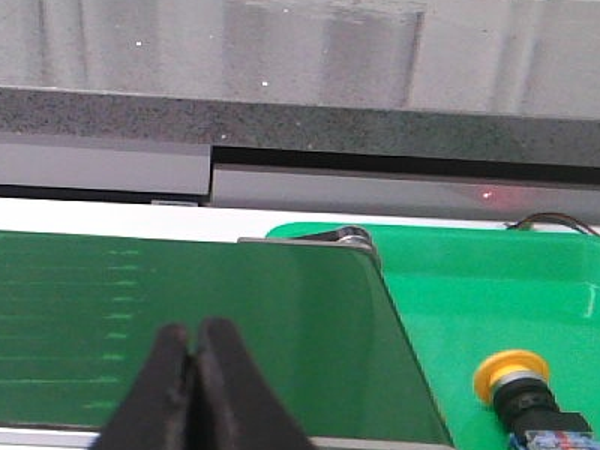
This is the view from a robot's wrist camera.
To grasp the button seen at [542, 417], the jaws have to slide right.
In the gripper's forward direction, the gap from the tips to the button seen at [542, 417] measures 7.5 inches.
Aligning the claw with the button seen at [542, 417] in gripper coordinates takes 6.3 inches right and 6.2 inches down.
